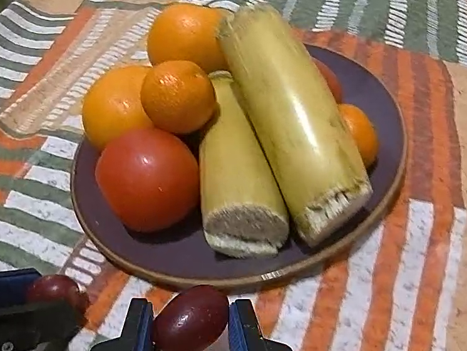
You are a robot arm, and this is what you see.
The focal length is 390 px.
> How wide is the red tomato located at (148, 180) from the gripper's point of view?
Roughly 4.5 cm.
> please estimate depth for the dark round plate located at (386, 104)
Roughly 18.5 cm.
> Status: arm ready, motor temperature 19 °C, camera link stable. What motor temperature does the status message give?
The motor temperature is 19 °C.
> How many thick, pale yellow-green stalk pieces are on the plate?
Two pieces.
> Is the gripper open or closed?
The gripper is closed around a small round fruit, with its fingers on either side.
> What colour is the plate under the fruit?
The plate is dark purple.
